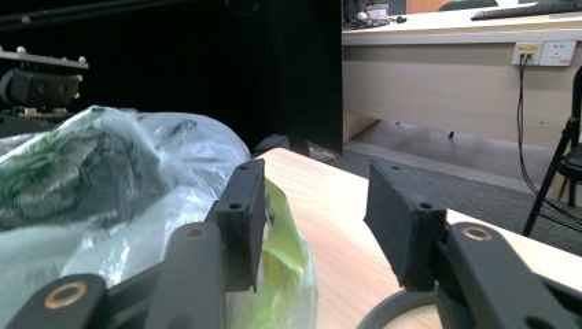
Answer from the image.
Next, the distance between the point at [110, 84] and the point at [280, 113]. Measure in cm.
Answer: Approx. 94.9 cm
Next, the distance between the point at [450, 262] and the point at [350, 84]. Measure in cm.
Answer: Approx. 185.1 cm
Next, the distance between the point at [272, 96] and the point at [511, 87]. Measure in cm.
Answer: Approx. 119.4 cm
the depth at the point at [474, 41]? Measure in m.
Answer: Approx. 1.233 m
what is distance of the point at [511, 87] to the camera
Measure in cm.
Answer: Approx. 122.5 cm
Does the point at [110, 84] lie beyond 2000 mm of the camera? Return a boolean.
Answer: False
